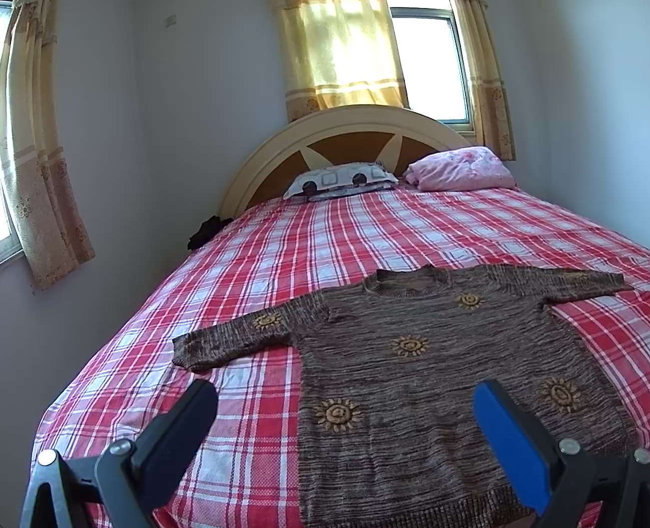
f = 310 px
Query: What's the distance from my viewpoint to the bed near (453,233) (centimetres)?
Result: about 83.1 cm
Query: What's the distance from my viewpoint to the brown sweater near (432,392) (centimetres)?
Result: about 31.9 cm
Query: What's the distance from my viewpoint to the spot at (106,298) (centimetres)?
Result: about 129.9 cm
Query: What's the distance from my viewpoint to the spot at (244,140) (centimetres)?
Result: about 187.2 cm
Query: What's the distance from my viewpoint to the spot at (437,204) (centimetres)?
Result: about 118.8 cm
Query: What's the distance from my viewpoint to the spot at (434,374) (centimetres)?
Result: about 34.8 cm
